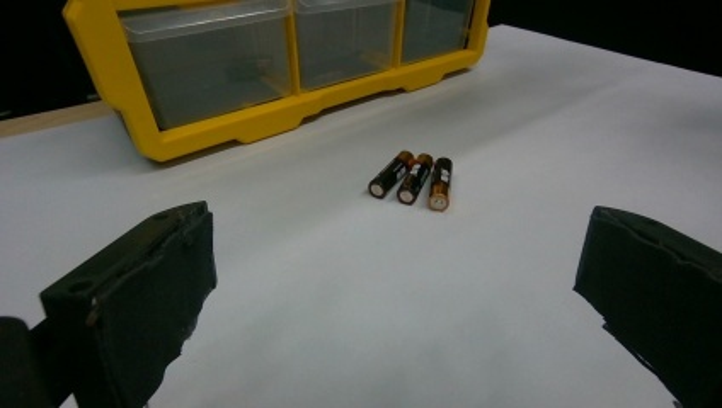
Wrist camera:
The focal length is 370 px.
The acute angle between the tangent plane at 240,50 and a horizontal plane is 87°.
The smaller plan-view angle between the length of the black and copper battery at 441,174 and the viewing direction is 14°.
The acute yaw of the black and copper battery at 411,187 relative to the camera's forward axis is 24°.
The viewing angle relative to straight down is 51°.
